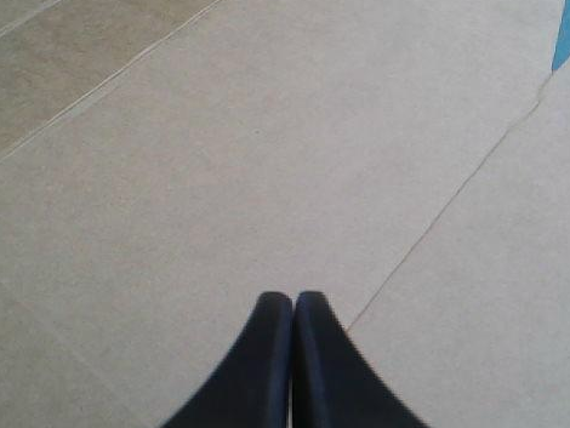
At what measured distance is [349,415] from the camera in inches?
3.09

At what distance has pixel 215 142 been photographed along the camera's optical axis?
1.022 ft

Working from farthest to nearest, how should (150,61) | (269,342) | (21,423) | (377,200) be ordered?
1. (150,61)
2. (377,200)
3. (21,423)
4. (269,342)

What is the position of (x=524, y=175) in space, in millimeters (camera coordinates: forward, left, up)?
(297, -119, 19)

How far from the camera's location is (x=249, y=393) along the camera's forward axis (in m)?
0.08

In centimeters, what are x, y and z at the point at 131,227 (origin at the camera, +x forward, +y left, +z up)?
(28.5, 7.3, -0.6)

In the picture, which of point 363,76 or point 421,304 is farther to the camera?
point 363,76

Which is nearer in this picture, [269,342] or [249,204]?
[269,342]

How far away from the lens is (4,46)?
0.35m

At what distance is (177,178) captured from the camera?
0.30 meters

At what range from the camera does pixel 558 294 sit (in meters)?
0.26

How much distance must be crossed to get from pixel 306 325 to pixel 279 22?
0.960 ft

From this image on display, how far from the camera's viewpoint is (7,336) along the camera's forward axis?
0.845 feet

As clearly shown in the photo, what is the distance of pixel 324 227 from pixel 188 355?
84 millimetres

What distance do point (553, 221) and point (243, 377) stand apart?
0.24 m

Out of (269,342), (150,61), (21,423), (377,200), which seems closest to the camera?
(269,342)

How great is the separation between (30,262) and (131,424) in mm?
90

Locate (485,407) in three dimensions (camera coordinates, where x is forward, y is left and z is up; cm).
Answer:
(23.9, -7.8, -7.5)

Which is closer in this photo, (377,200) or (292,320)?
(292,320)

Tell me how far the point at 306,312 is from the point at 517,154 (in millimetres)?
232

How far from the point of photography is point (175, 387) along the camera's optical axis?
0.24 m

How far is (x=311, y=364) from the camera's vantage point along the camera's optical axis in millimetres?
92

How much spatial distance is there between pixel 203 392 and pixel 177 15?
12.79 inches
